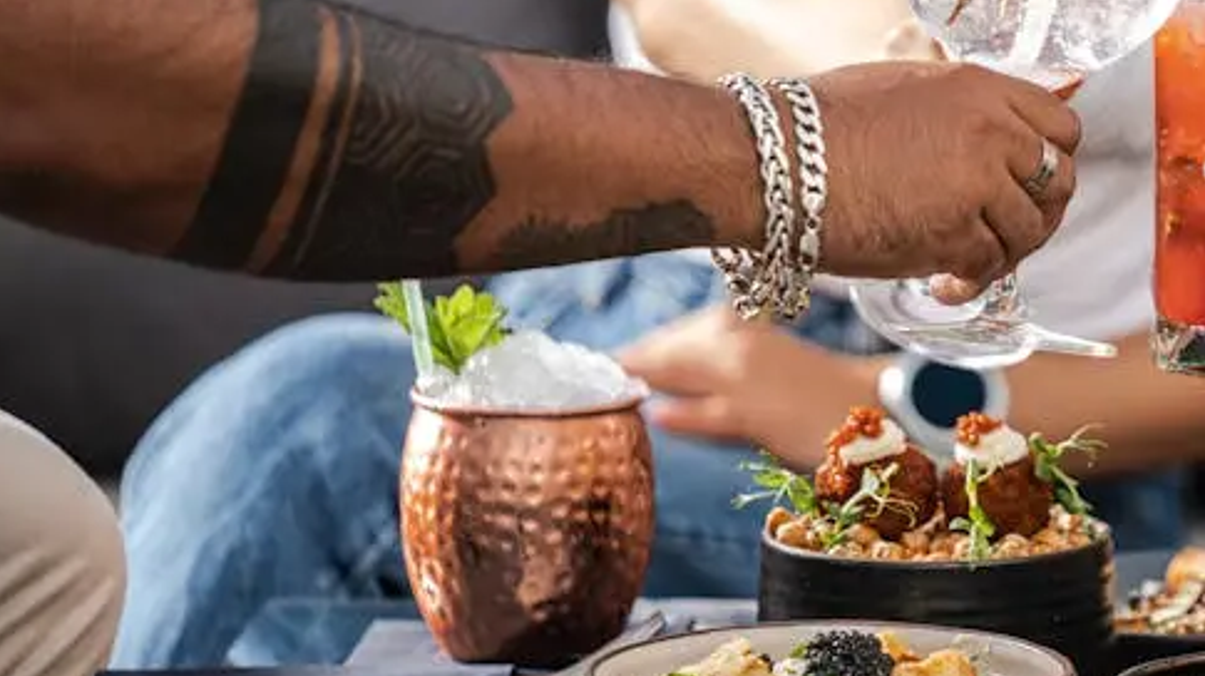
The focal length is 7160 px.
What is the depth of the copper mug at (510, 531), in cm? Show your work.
Edges: (529, 412), (531, 669)
Real span ~ 8.8 cm
Apparent span = sqrt((531 - 529)**2 + (669 - 412)**2) = 257 px
Depth = focal length * real span / apparent span = 7160 * 8.8 / 257 = 245.2 cm
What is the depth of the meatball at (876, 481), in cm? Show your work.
Edges: (828, 439), (929, 520)
Real span ~ 4.4 cm
Apparent span = sqrt((929 - 828)**2 + (520 - 439)**2) = 129 px
Depth = focal length * real span / apparent span = 7160 * 4.4 / 129 = 244.2 cm
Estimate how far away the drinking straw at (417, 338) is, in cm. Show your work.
Edges: (409, 278), (428, 386)
Real span ~ 3.8 cm
Apparent span = sqrt((428 - 409)**2 + (386 - 278)**2) = 110 px
Depth = focal length * real span / apparent span = 7160 * 3.8 / 110 = 247.3 cm
